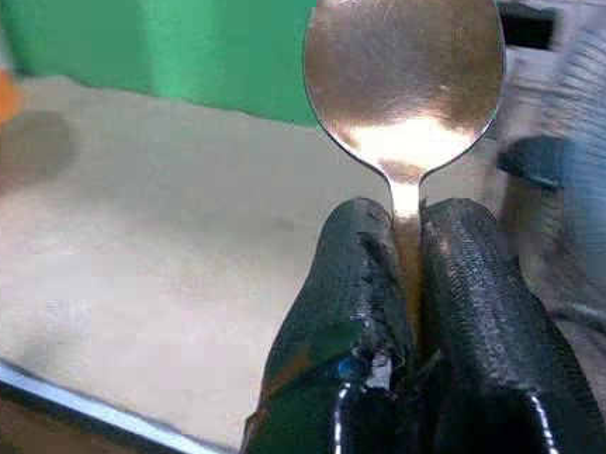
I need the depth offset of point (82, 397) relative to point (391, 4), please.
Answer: ~0.192 meters
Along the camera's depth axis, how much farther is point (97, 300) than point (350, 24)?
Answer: ~0.246 meters
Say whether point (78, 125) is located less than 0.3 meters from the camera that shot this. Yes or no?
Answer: No
